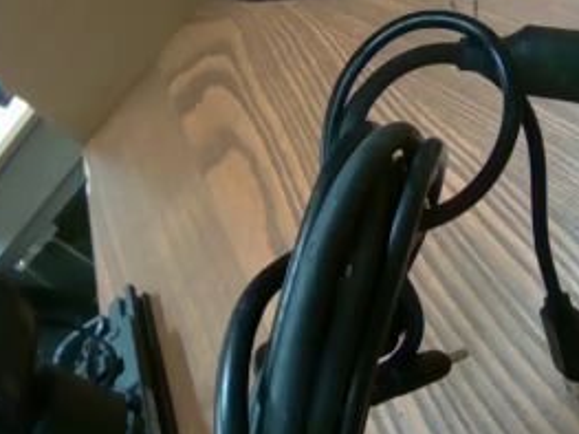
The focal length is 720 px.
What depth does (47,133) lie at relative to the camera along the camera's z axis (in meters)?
2.046

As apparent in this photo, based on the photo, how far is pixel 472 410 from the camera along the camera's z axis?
279 millimetres

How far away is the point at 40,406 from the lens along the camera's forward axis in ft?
1.178

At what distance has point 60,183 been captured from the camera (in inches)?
85.36

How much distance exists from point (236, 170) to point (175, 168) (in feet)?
0.359

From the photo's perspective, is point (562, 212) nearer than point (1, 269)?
Yes

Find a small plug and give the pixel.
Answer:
[571, 353]

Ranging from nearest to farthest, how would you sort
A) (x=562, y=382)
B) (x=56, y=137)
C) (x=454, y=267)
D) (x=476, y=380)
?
(x=562, y=382) < (x=476, y=380) < (x=454, y=267) < (x=56, y=137)

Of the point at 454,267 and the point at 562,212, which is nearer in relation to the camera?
the point at 562,212

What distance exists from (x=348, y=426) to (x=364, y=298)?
0.049 ft

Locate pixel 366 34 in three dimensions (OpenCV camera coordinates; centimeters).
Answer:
(5.4, -12.7, 50.6)

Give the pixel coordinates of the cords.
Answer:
(346, 300)

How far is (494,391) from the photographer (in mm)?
276

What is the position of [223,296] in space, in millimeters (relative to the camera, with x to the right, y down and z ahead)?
(-42, 51, 460)

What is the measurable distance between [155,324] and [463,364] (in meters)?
0.273

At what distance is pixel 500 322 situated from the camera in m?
0.292

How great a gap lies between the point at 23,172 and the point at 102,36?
4.544 ft

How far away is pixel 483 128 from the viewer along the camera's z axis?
36.5 cm

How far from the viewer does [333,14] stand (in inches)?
22.10
